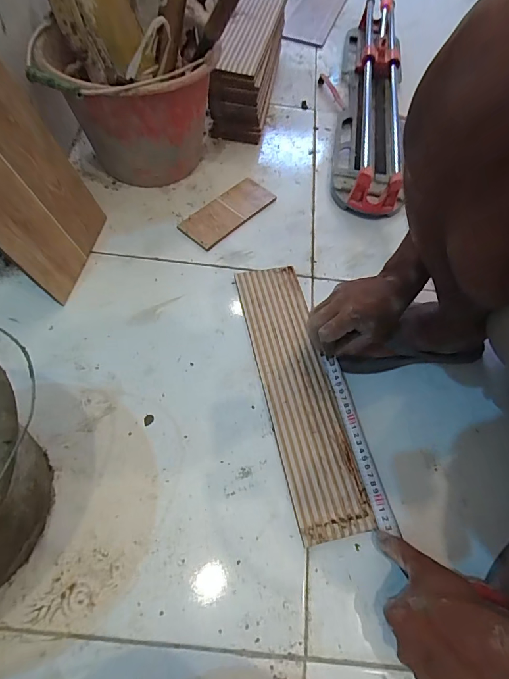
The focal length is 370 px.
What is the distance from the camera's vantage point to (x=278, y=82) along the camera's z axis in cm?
91.6

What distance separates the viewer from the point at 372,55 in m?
0.833

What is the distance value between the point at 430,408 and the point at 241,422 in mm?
270

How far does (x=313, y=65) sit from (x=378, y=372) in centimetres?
89.1

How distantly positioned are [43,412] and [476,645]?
1.685 feet

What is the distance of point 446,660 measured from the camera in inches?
12.35

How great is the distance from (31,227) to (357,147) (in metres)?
0.635

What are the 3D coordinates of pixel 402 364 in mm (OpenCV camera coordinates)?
(217, 36, 544)

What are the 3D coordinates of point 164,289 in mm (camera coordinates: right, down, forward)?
(-144, -79, 591)

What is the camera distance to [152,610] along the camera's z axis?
39.2cm

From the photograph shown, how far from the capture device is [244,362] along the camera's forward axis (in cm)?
53.4

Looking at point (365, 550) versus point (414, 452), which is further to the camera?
point (414, 452)

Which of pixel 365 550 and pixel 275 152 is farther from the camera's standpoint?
pixel 275 152

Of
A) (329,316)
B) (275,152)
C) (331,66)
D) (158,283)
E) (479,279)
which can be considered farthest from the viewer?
(331,66)

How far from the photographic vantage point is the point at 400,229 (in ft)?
2.247

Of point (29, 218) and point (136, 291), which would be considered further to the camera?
point (136, 291)

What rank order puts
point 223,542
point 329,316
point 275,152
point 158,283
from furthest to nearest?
point 275,152, point 158,283, point 329,316, point 223,542

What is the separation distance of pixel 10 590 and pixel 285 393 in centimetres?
37.6

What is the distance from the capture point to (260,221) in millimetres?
668

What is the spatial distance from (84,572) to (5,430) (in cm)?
22.3

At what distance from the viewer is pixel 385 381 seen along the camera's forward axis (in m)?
0.538

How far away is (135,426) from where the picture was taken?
48.2 centimetres

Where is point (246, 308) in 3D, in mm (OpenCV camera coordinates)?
(-13, -47, 572)
